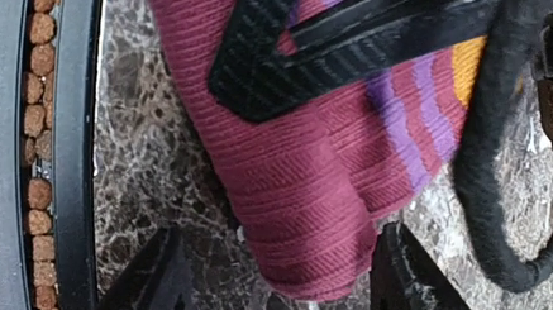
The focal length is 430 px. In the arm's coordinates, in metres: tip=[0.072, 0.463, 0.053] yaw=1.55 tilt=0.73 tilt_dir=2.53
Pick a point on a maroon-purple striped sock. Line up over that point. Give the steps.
Maroon-purple striped sock: pixel (309, 170)
Going straight down, the gripper lands at: (246, 221)
Gap right in the image ≈ 0.012 m
Gap up in the image ≈ 0.012 m
Image right, in the arm's axes = (cos(yaw), sin(yaw)) = (cos(1.55), sin(1.55)) = (0.021, 1.000)
Image up, in the arm's axes = (-sin(yaw), cos(yaw)) = (-1.000, 0.021)
Move = gap right * image right + gap up * image up = 0.012 * (0.021, 1.000) + 0.012 * (-1.000, 0.021) = (-0.012, 0.012) m
Goal = tip + move = (0.072, 0.463) + (-0.012, 0.012) = (0.060, 0.475) m
Length of the move = sqrt((-0.012)^2 + 0.012^2) = 0.017 m
Lined up before moving (within 0.02 m)? 0.017 < 0.02, so yes
